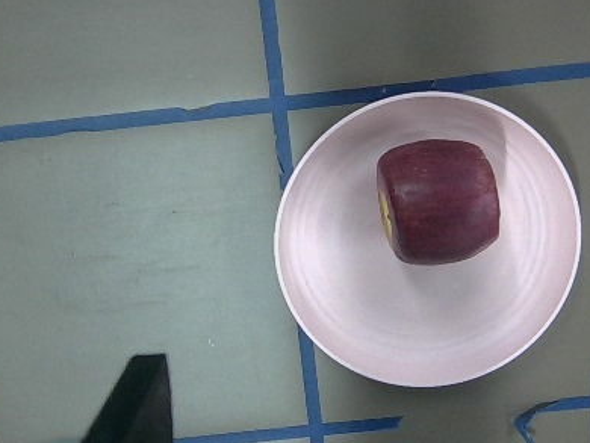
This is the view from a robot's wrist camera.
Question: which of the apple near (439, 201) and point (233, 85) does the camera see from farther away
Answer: It would be point (233, 85).

